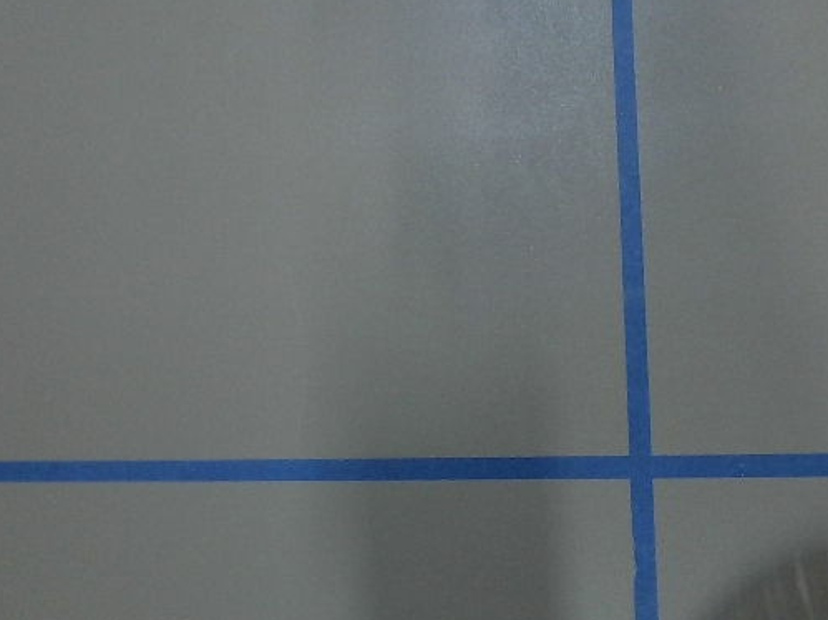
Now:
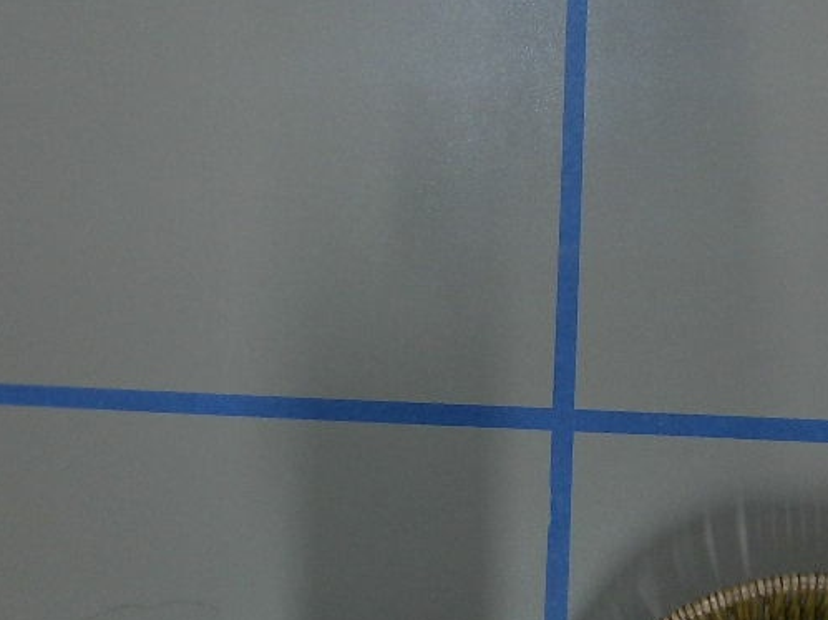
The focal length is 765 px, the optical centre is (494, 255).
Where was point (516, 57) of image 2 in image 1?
[566, 104]
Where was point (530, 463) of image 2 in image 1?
[610, 513]
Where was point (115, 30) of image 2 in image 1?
[169, 103]
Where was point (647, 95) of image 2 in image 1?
[701, 134]
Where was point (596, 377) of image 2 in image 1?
[671, 421]
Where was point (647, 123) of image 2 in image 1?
[703, 162]
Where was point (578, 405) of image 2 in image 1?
[655, 451]
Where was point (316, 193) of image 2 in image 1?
[375, 251]
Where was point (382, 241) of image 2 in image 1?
[445, 295]
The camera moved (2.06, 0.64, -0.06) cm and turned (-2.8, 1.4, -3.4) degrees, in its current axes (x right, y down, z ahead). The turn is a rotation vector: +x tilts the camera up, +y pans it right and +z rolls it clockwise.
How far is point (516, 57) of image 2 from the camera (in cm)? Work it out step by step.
Match in image 1: (566, 104)
Lens distortion: small
Corrected for the turn = (566, 104) rotated by (2.8, -1.4, 3.4) degrees = (558, 69)
Disparity in x = 558 - 516 = 42 px
Pixels from centre = 558 - 494 = 64 px
Depth = (focal length * move right - pixels from centre * move ahead) / disparity = (765 * 2.06 - 64 * (-0.06)) / 42 = (1575.9 - (-3.84)) / 42 = 1579.74 / 42 = 37.6 cm
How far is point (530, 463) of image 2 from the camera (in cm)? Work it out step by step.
Match in image 1: (610, 513)
Lens distortion: small
Corrected for the turn = (610, 513) rotated by (2.8, -1.4, 3.4) degrees = (575, 477)
Disparity in x = 575 - 530 = 45 px
Pixels from centre = 575 - 494 = 81 px
Depth = (focal length * move right - pixels from centre * move ahead) / disparity = (765 * 2.06 - 81 * (-0.06)) / 45 = (1575.9 - (-4.86)) / 45 = 1580.76 / 45 = 35.1 cm
